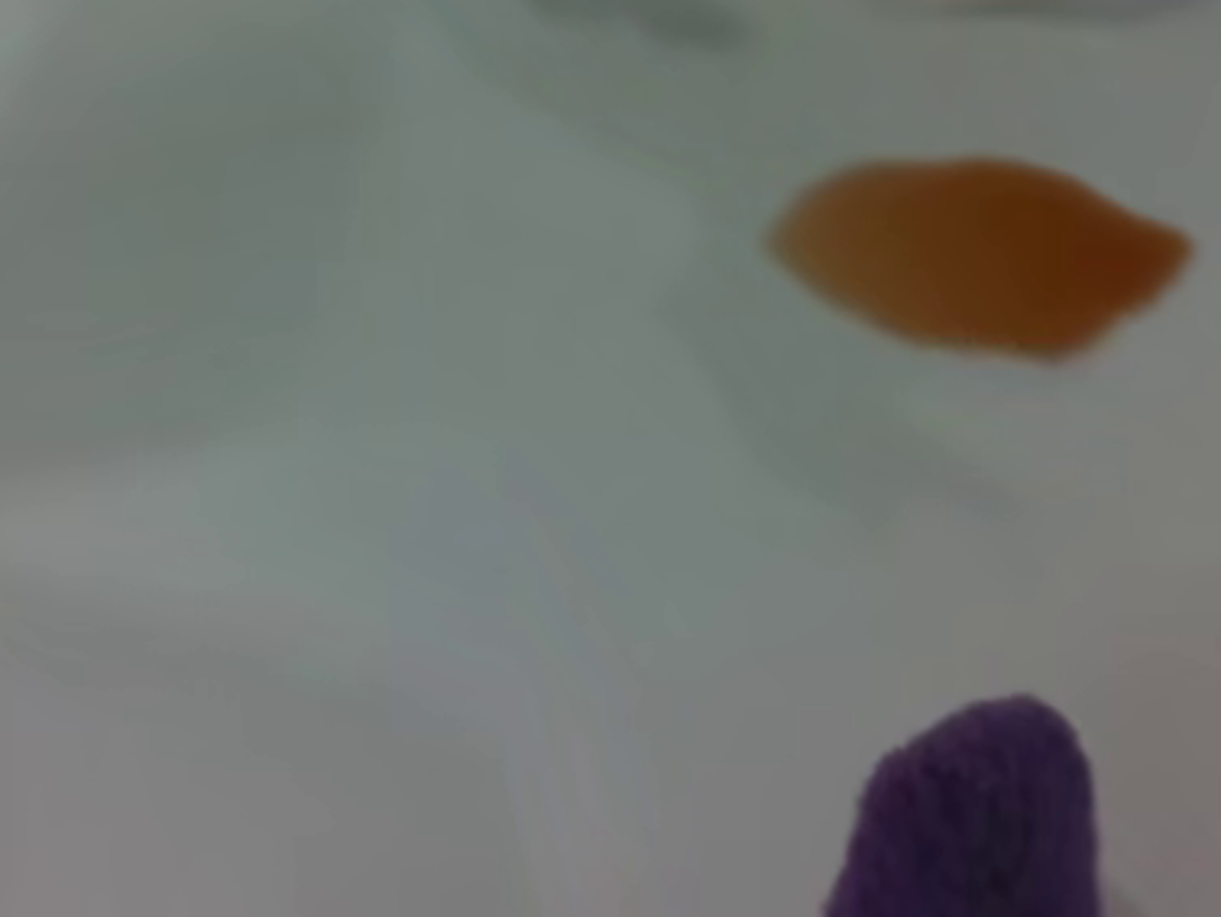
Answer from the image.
Query: On a centred gripper, which side is a bumper pad against the oval blotch least needed, left or right?
Result: Left.
Query: Mirror this picture across its horizontal midline: is the oval blotch now left or right of centre?
Result: Right.
